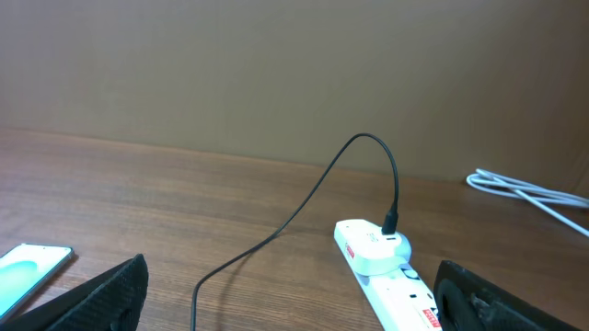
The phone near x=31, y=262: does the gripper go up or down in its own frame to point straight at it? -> Shift down.
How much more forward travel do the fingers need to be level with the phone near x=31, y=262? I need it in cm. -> 17.6 cm.
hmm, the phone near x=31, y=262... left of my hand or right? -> It's left for the phone near x=31, y=262.
